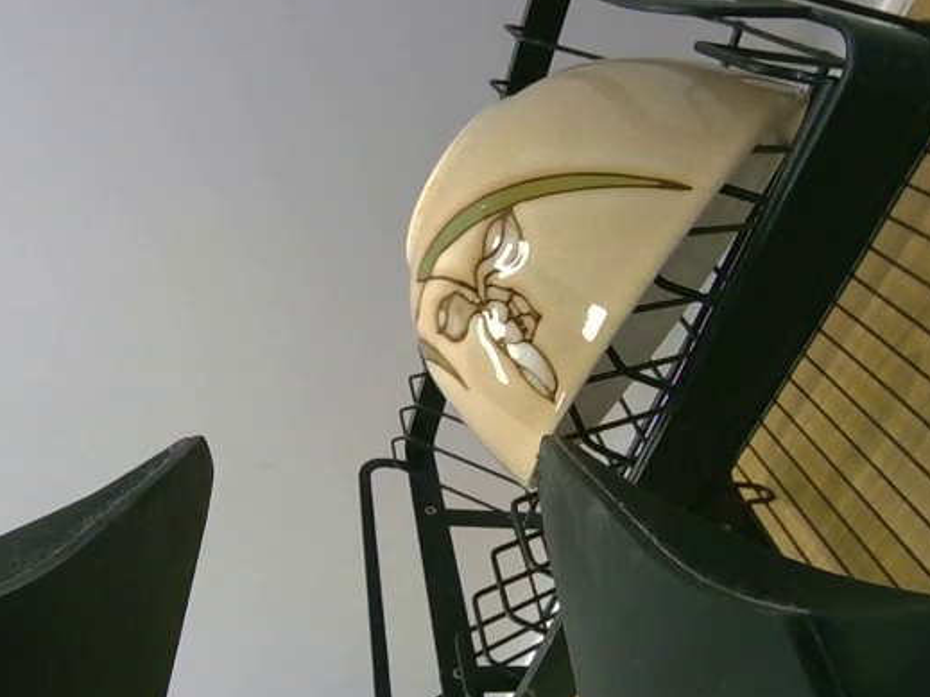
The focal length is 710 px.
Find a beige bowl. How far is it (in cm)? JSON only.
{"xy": [552, 210], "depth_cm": 14.0}
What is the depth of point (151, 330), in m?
0.515
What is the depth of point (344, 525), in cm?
64.3
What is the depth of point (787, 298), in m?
0.138
